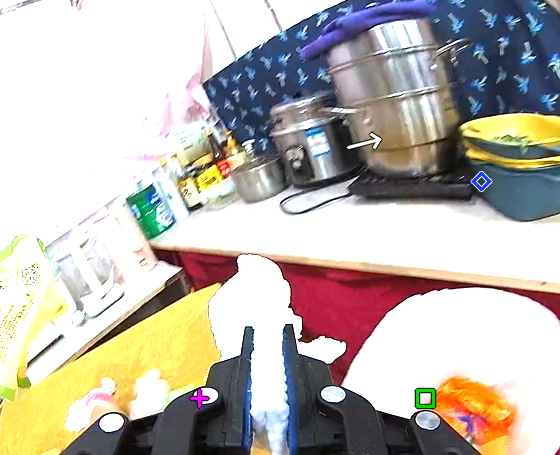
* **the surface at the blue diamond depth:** 17.9 inches
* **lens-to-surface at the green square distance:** 14.8 inches
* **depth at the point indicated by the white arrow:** 22.4 inches
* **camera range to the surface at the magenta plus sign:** 2.8 inches
